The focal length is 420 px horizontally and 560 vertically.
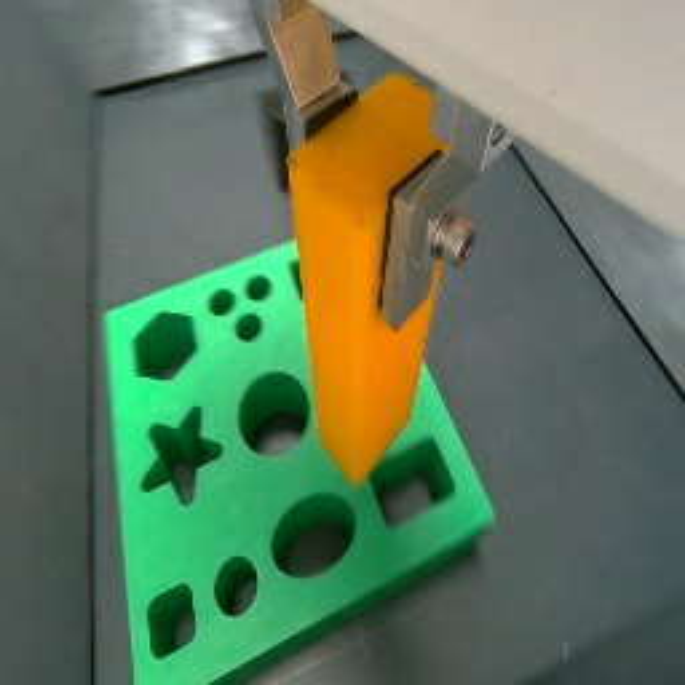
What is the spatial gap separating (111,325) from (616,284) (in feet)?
1.536

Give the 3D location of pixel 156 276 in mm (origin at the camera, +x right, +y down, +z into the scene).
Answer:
(-183, -53, 430)

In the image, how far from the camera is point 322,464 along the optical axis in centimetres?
29.0

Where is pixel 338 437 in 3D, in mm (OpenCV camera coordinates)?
(2, 35, 211)

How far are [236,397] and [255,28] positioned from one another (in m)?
0.471

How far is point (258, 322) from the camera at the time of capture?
0.351 metres

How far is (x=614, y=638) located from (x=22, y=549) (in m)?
0.398

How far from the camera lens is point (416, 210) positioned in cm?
10.7

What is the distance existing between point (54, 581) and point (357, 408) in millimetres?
248

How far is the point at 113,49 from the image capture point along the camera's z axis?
1.842 ft

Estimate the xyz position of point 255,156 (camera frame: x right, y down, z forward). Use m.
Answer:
(-0.097, -0.174, 0.514)

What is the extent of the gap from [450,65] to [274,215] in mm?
410

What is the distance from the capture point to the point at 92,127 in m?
0.531

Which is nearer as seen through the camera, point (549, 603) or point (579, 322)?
point (549, 603)

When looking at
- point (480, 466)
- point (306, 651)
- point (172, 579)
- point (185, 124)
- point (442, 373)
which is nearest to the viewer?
point (172, 579)

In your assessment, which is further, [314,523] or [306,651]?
[314,523]

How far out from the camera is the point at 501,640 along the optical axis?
0.937 ft

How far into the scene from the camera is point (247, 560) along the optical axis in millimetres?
266

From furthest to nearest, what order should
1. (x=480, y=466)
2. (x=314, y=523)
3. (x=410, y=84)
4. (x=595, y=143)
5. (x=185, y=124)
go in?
(x=185, y=124) > (x=480, y=466) > (x=314, y=523) > (x=410, y=84) > (x=595, y=143)

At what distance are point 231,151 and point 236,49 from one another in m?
0.158

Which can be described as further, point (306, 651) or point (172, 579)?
point (306, 651)

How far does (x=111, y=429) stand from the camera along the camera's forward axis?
356mm

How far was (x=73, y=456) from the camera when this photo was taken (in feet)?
1.084
